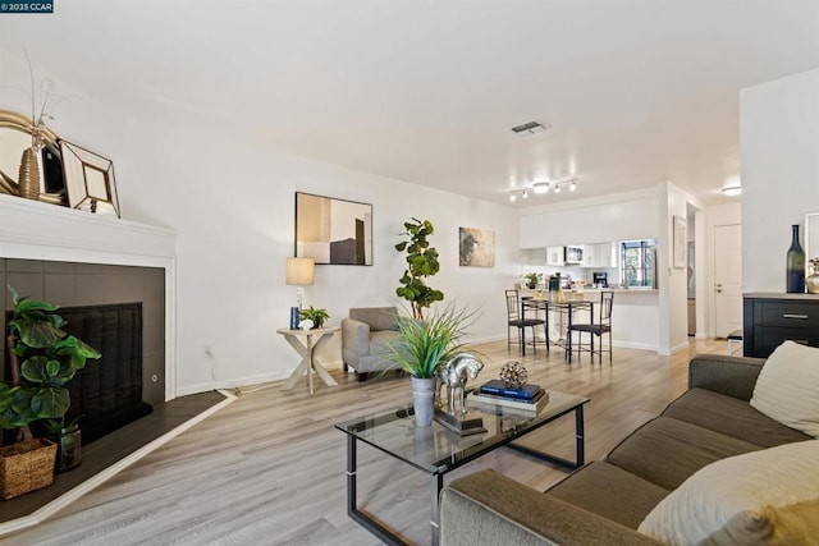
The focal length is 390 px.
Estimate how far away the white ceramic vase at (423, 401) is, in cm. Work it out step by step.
Opposite edges: (423, 378), (423, 427)
Physical span ≈ 23.1 cm
Apparent span = 427 - 378 = 49 px
Distance = focal length × physical span / apparent span = 390 × 23.1 / 49 = 183.9 cm
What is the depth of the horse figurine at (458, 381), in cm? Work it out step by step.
Opposite edges: (473, 354), (449, 411)
Physical span ≈ 28.9 cm
Apparent span = √((473 - 449)² + (411 - 354)²) = 62 px
Distance = focal length × physical span / apparent span = 390 × 28.9 / 62 = 181.8 cm
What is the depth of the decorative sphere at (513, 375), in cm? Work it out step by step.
Opposite edges: (498, 374), (527, 374)
Physical span ≈ 16.2 cm
Apparent span = 527 - 498 = 29 px
Distance = focal length × physical span / apparent span = 390 × 16.2 / 29 = 217.9 cm
